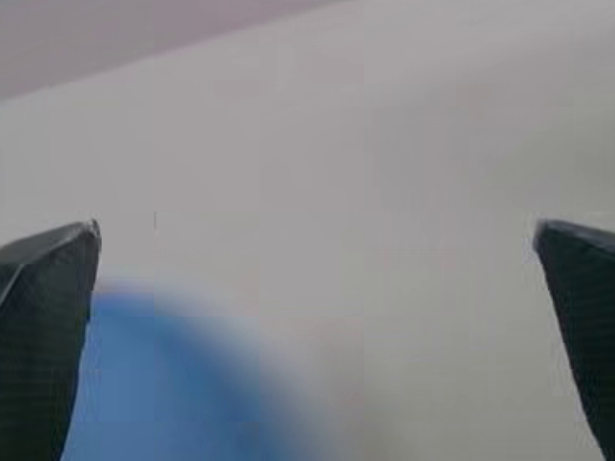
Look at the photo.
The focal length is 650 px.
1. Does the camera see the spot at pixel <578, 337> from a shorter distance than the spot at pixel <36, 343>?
No
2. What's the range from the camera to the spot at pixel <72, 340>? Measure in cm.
8.7 cm
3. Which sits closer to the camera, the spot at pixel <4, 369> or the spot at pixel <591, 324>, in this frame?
The spot at pixel <4, 369>
